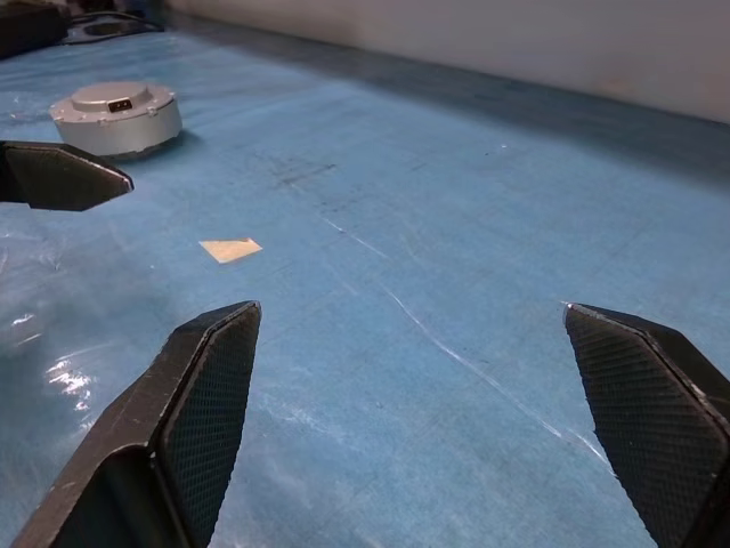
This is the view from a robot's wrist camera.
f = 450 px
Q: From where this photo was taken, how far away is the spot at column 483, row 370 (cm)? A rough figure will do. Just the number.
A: 18
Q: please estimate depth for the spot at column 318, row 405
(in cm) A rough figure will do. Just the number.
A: 17
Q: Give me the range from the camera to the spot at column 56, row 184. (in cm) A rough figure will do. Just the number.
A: 18
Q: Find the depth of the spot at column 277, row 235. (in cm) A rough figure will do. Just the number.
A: 26
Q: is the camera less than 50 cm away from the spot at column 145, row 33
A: Nope
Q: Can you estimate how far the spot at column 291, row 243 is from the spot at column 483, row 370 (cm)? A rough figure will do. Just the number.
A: 13
